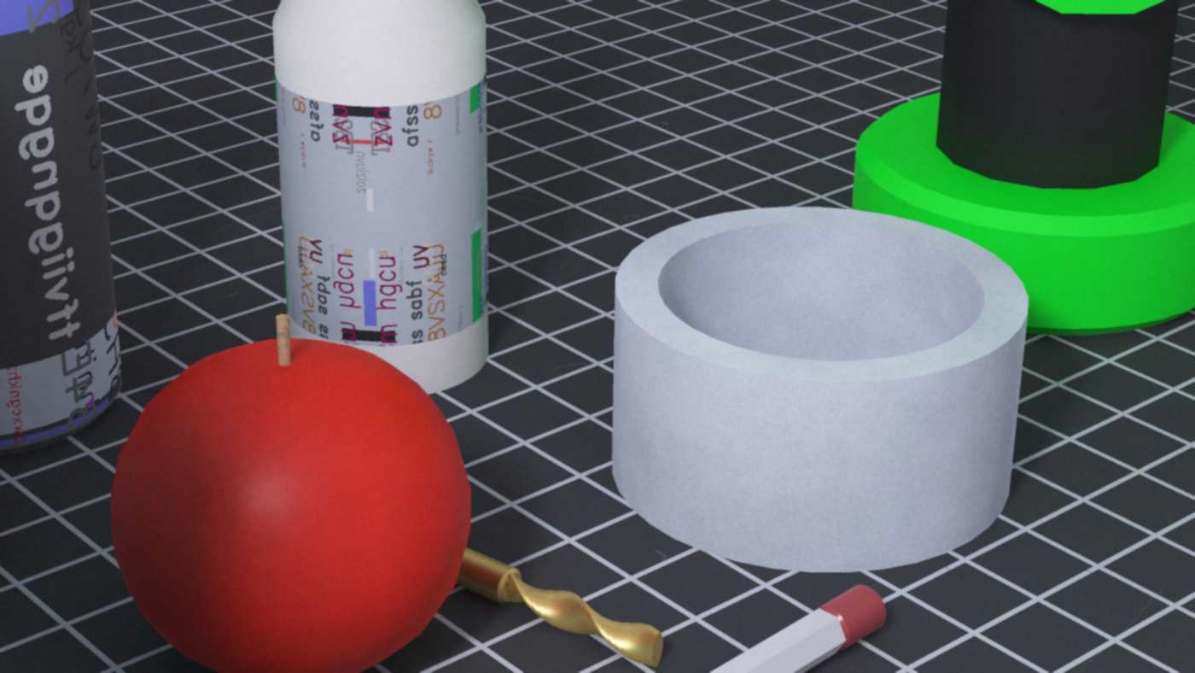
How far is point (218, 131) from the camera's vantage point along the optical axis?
762 mm

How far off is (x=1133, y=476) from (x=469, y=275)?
0.172 meters

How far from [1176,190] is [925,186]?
6.8cm

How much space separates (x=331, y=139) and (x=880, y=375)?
5.92 inches

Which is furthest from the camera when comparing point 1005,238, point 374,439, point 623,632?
point 1005,238

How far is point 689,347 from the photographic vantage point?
1.697ft

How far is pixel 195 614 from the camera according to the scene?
452mm

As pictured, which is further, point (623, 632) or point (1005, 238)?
point (1005, 238)

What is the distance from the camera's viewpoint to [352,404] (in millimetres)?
457

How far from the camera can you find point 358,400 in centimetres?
45.9

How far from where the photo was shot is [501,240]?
0.687 meters

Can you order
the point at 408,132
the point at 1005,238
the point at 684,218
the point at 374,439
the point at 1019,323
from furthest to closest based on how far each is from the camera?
the point at 684,218 > the point at 1005,238 > the point at 408,132 > the point at 1019,323 > the point at 374,439

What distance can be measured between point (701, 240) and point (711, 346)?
0.058 metres

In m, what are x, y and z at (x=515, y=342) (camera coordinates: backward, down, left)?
(-0.626, 0.002, 0.022)

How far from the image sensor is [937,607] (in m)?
0.512

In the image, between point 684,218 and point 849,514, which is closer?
point 849,514

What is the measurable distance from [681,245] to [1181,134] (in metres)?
0.186

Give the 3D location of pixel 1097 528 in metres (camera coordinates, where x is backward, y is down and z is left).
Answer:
(-0.544, 0.044, -0.116)

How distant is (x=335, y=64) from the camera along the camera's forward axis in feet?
1.832

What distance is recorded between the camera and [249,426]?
1.477 feet

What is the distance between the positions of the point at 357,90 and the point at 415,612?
0.150 m

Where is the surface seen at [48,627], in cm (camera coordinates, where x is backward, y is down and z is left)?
(-50.1, 6.2, 11.7)

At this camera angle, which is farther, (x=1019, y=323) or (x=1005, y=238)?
(x=1005, y=238)
